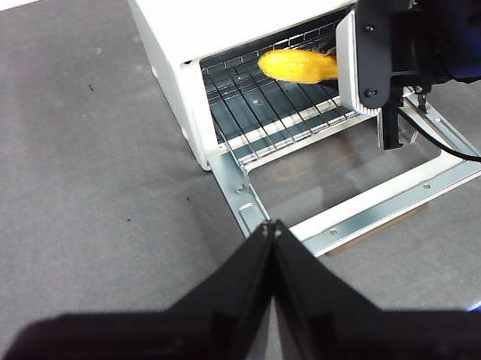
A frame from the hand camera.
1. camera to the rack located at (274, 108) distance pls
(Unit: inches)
19.9 in
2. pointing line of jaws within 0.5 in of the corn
no
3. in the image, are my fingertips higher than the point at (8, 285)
yes
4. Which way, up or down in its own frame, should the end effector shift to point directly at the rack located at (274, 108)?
down
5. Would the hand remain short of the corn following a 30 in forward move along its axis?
no
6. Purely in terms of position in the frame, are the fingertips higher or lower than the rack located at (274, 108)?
lower
